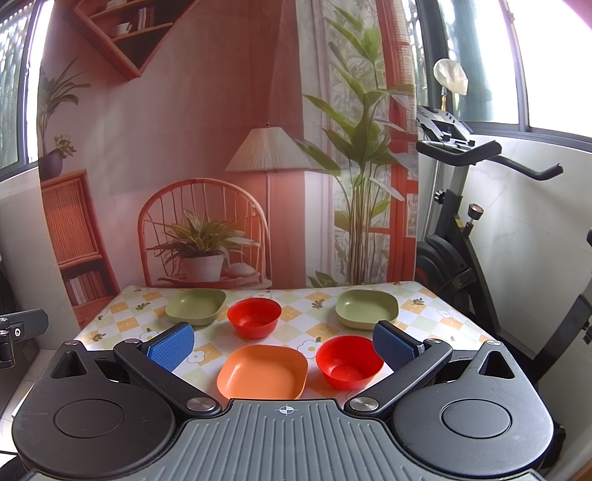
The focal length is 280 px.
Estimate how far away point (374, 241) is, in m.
0.90
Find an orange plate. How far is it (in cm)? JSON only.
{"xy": [258, 371], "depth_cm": 48.5}
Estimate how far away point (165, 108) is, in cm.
65.4
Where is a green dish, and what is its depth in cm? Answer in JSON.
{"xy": [360, 308], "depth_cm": 67.4}
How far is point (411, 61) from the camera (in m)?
0.69
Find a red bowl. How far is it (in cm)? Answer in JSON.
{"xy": [254, 318], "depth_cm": 64.3}
